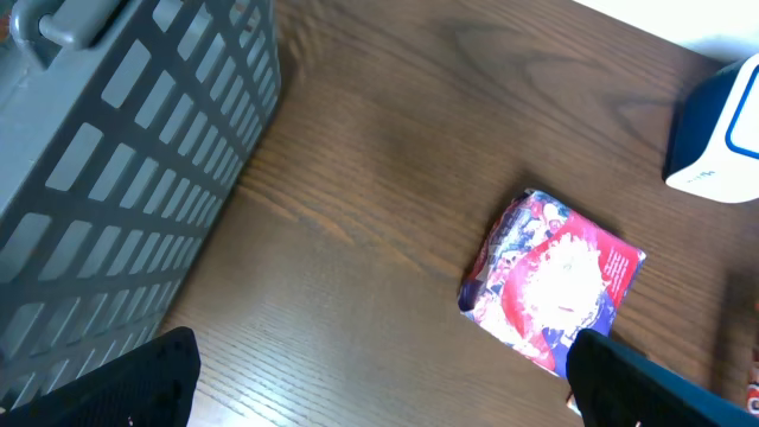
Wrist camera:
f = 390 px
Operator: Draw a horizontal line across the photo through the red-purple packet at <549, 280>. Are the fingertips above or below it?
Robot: Below.
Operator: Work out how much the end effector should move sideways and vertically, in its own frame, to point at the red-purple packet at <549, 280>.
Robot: 14.1 centimetres right and 11.9 centimetres down.
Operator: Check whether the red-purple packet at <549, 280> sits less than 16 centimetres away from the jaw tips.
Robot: No.
